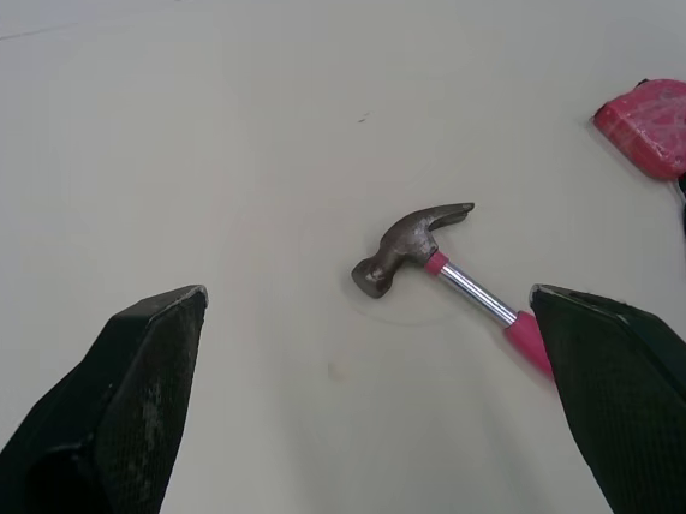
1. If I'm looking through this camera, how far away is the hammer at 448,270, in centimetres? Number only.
24.2
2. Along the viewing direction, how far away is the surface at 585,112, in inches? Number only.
11.7
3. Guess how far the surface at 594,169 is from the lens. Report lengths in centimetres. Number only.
28.1
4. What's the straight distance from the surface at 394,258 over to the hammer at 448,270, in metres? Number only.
0.028
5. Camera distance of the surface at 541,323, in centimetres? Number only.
10.2
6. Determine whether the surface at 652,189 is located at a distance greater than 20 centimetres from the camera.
yes
